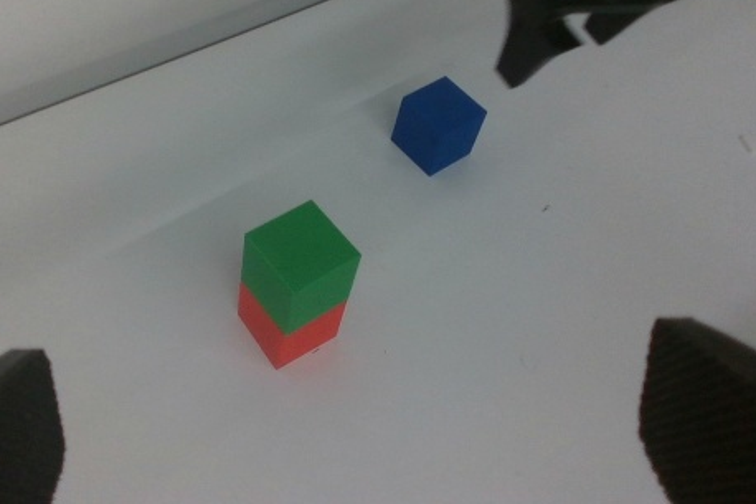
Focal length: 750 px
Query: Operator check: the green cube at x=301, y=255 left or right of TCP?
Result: Left, judging by the image.
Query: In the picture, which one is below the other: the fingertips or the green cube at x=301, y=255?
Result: The fingertips appear below the green cube at x=301, y=255 in the picture.
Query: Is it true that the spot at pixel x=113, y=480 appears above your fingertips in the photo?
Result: Nope.
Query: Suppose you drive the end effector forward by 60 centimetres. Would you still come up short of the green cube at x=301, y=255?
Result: Nope.
